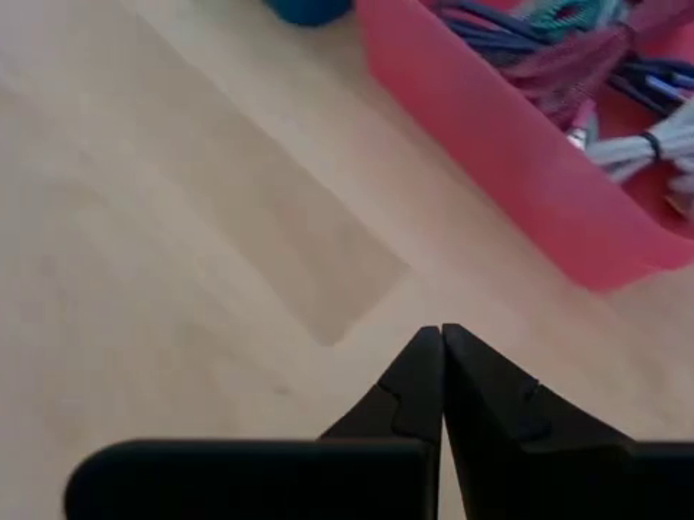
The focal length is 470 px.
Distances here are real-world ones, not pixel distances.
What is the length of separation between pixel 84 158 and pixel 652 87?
27.0 centimetres

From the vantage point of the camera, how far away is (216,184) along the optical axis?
0.733 ft

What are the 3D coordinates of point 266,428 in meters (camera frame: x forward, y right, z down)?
(0.178, -0.030, 0.063)

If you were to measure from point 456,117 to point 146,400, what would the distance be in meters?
0.167

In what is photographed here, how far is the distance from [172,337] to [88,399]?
0.121 ft

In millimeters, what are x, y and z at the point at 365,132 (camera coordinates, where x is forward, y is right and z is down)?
(231, 9, -63)

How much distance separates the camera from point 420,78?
0.665ft

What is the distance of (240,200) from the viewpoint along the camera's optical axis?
0.219 metres

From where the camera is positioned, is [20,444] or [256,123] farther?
[256,123]

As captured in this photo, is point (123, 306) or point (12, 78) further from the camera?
point (12, 78)

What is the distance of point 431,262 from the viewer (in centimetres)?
20.1

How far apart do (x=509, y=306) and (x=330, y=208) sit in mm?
90

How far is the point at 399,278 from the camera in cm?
19.9

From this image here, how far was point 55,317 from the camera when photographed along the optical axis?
0.201m

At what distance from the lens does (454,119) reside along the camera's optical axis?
197 mm

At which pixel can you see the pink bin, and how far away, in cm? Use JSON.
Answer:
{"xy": [580, 217], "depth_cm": 16.0}

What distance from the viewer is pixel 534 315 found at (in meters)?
0.188

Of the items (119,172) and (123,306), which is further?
(119,172)
